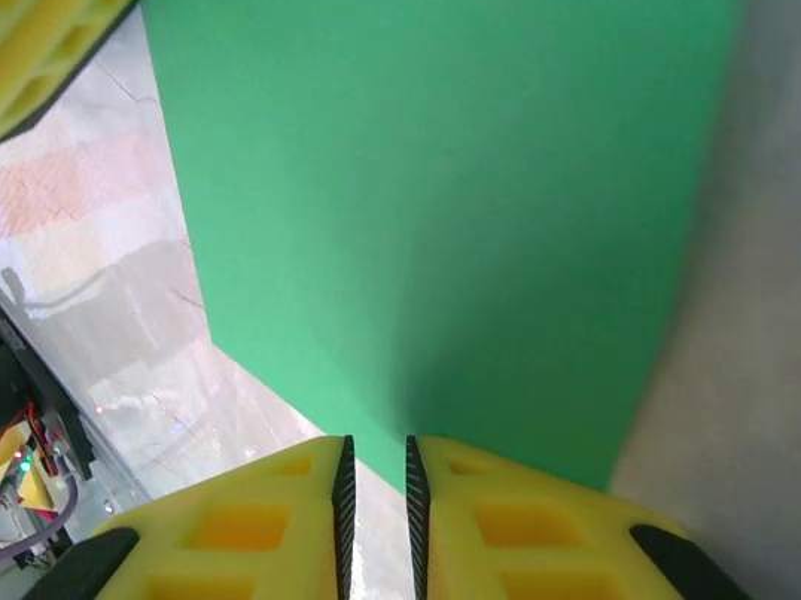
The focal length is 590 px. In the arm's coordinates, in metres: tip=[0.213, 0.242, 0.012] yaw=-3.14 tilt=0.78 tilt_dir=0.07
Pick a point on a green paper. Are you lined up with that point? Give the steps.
Green paper: pixel (441, 93)
Where the gripper would land if it went straight down: (409, 442)
Offset right in the image ≈ 0.004 m
Offset up in the image ≈ 0.059 m
Image right, in the arm's axes = (cos(yaw), sin(yaw)) = (cos(-3.14), sin(-3.14)) = (-1.000, -0.002)
Image up, in the arm's axes = (-sin(yaw), cos(yaw)) = (0.002, -1.000)
Move = offset right × image right + offset up × image up = 0.004 × (-1.000, -0.002) + 0.059 × (0.002, -1.000) = (-0.004, -0.059) m
Target = tip + move = (0.213, 0.242) + (-0.004, -0.059) = (0.209, 0.183) m
Length of the move = √((-0.004)² + (-0.059)²) = 0.059 m
Lined up (within 0.02 m)? 0.059 ≥ 0.02, so no
